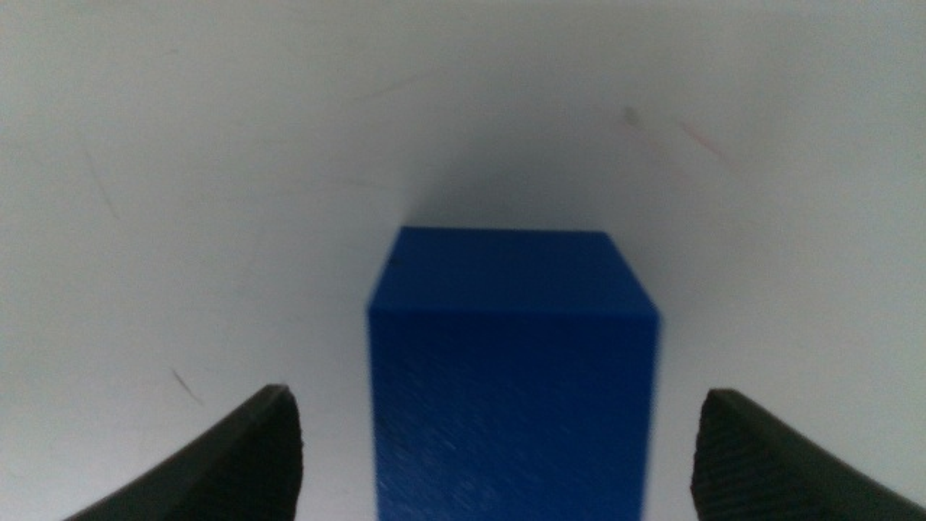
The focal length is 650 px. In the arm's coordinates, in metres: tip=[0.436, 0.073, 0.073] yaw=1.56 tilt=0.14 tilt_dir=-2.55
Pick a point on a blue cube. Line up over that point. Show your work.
Blue cube: pixel (512, 317)
Spot straight below the gripper: (501, 409)
Offset right in the picture: about 0.002 m
Offset up in the picture: about 0.020 m
Picture right, in the arm's axes = (cos(yaw), sin(yaw)) = (cos(1.56), sin(1.56)) = (0.011, 1.000)
Picture up, in the arm's axes = (-sin(yaw), cos(yaw)) = (-1.000, 0.011)
Move = offset right * picture right + offset up * picture up = 0.002 * (0.011, 1.000) + 0.020 * (-1.000, 0.011) = (-0.020, 0.002) m
New position = tip + move = (0.436, 0.073) + (-0.020, 0.002) = (0.416, 0.075) m
Length of the move = sqrt((-0.020)^2 + 0.002^2) = 0.02010 m
Lined up to begin with (within 0.02 m)? 0.02010 >= 0.02, so no
